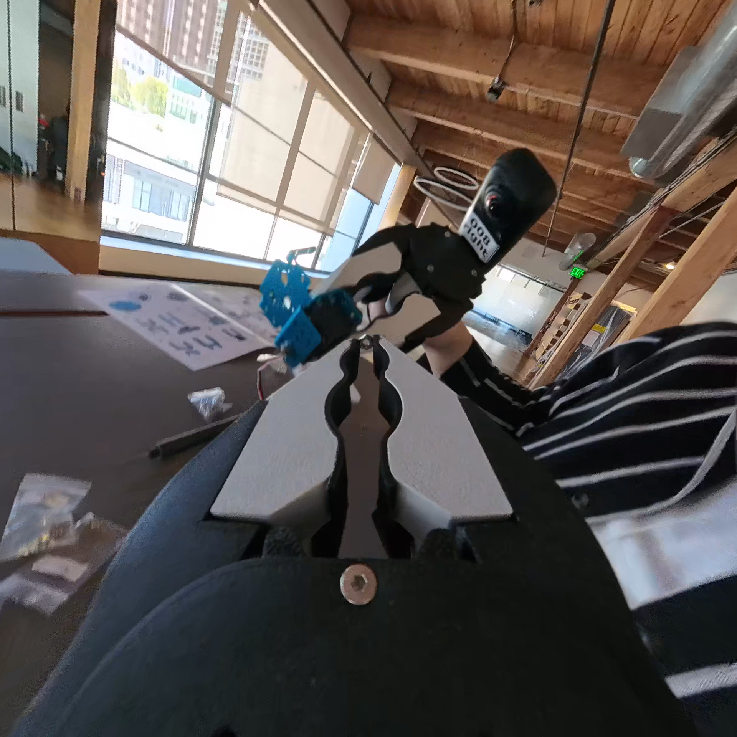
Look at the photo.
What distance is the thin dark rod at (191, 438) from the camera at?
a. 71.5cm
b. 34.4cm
b

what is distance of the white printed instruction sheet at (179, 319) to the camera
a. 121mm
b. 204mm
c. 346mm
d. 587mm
d

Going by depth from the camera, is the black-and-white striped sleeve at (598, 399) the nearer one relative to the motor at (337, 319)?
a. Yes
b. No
b

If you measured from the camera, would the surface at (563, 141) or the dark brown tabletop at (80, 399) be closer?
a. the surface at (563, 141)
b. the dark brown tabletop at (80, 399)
b

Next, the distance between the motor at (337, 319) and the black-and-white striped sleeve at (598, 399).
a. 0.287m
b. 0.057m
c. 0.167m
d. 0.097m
a

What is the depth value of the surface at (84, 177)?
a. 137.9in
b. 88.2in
b

